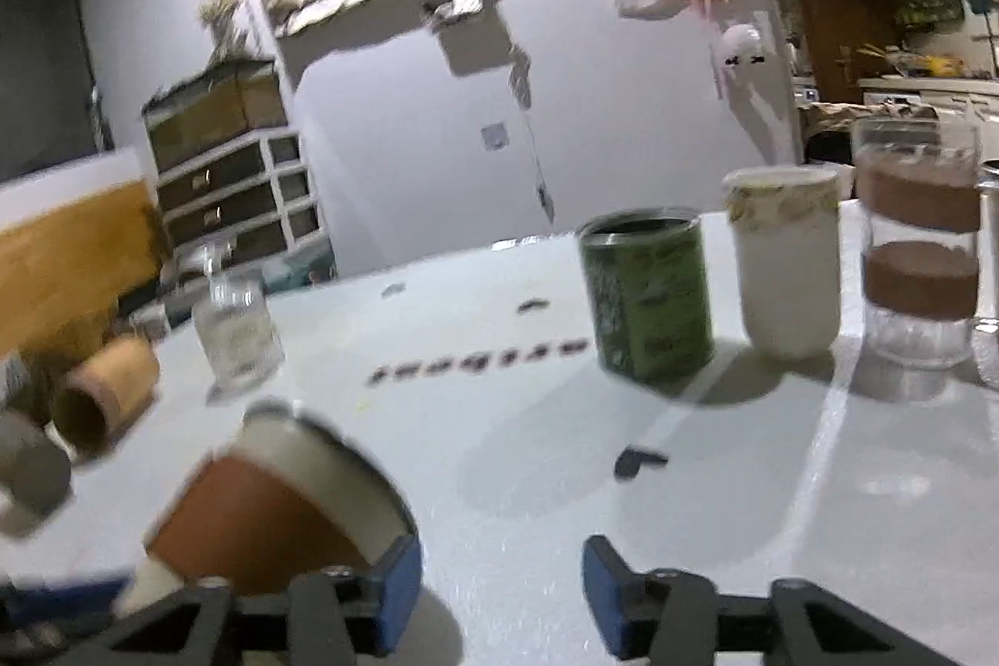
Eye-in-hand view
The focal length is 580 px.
Determine whether the green tin can is wider than 6 inches. Return a boolean.
Answer:
false
For the log: distance between the cup at [780, 210] and the green tin can at [642, 259]?
Answer:
3.0 inches
Need depth of the green tin can from the camera.
Answer:
11.1 inches
